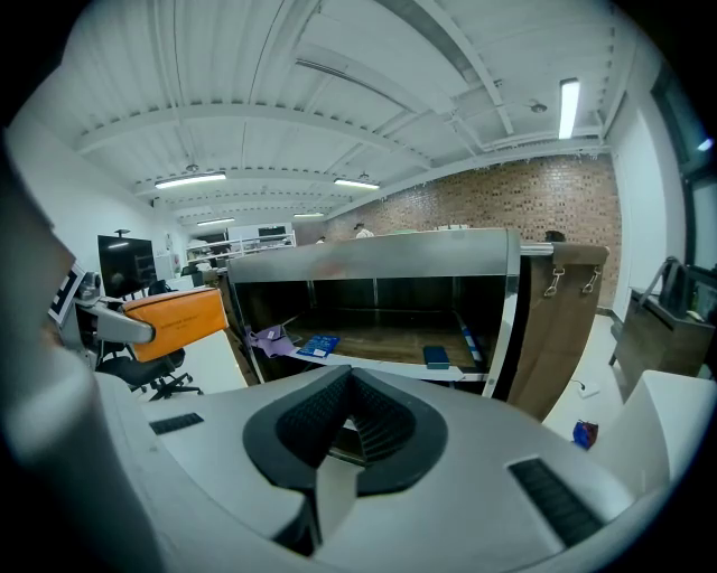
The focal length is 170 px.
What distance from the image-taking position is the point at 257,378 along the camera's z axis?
0.616 m

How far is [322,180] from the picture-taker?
344.8 centimetres

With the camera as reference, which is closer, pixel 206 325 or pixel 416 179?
pixel 206 325

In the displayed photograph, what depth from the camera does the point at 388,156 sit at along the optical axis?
9.223 feet

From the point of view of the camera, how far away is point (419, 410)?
0.061 metres

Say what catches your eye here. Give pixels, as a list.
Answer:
- orange box (180, 316)

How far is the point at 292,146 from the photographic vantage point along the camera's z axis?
2.188m

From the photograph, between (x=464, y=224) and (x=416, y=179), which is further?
(x=416, y=179)

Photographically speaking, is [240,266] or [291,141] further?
[291,141]

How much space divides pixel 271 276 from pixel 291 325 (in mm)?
349

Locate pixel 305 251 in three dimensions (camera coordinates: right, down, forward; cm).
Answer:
(-10.6, -7.2, 34.5)

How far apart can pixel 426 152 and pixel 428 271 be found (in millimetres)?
3765

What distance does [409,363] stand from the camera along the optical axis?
0.392 m

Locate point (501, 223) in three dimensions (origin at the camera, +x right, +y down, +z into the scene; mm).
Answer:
(2605, -1112, 2375)

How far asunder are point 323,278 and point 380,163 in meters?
3.817

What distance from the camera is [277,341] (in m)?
0.523

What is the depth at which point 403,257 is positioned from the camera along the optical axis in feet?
0.934

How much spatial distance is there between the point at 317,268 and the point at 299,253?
0.054 meters
